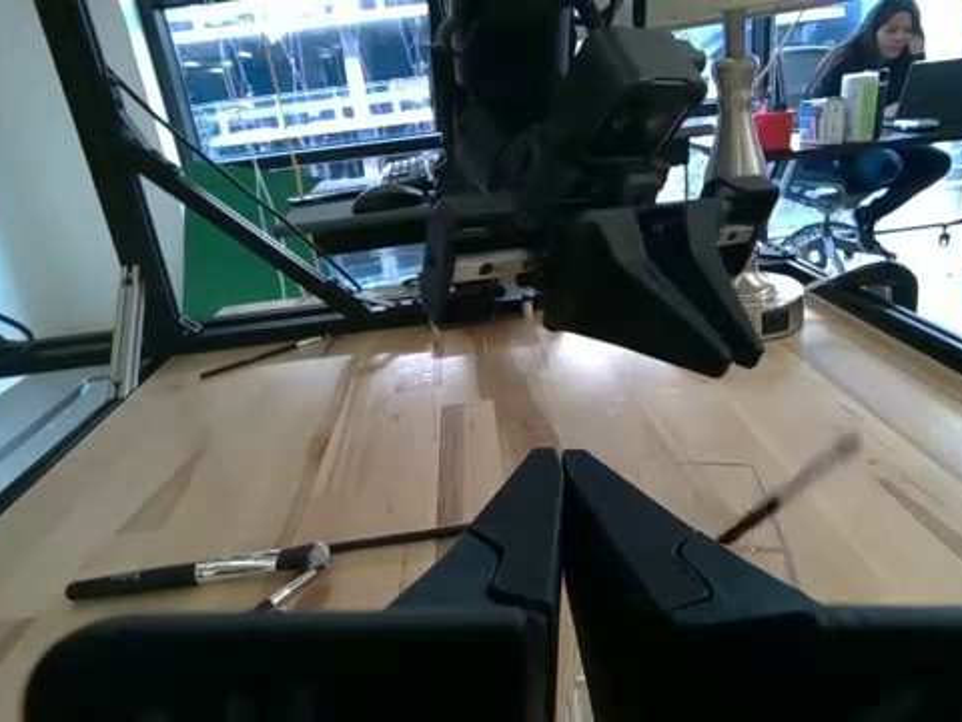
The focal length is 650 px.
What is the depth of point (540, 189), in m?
0.281
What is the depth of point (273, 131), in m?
3.415
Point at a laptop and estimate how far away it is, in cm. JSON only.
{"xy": [946, 93], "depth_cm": 253.7}
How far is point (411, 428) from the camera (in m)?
0.518
